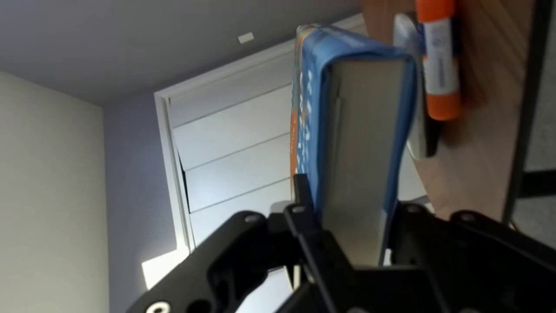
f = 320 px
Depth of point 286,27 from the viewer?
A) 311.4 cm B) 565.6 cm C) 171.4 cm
A)
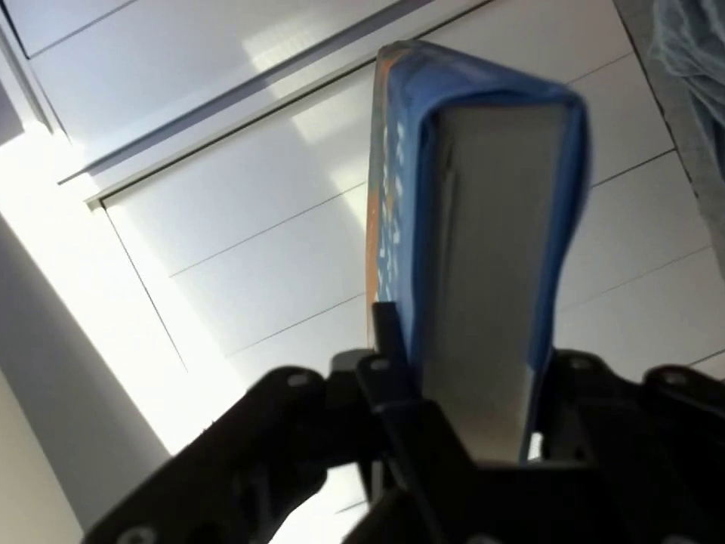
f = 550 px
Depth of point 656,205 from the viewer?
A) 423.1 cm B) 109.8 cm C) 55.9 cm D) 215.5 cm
D)
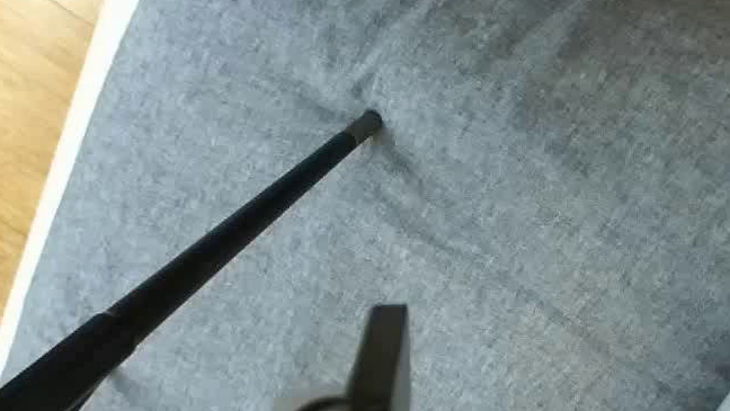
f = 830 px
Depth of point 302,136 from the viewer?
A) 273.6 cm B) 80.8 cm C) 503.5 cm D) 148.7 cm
B)
